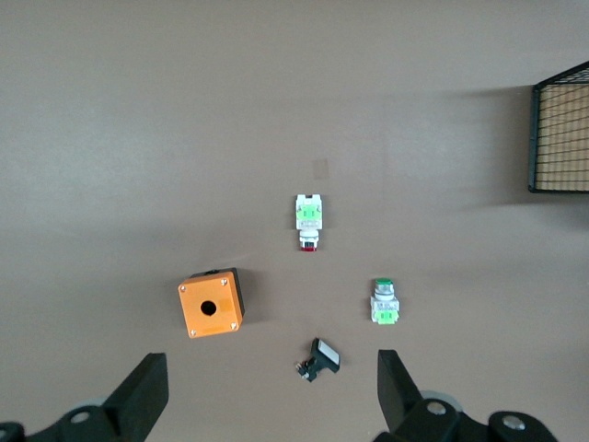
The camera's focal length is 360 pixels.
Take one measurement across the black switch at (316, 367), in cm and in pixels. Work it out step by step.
Physical size ≈ 6.5 cm
Edge pixels: (308, 380), (331, 347)
Size in pixels = √((331 - 308)² + (380 - 347)²) = 40 px
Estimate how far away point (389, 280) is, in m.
0.542
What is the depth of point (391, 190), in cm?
53.5
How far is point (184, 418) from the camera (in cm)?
57.6
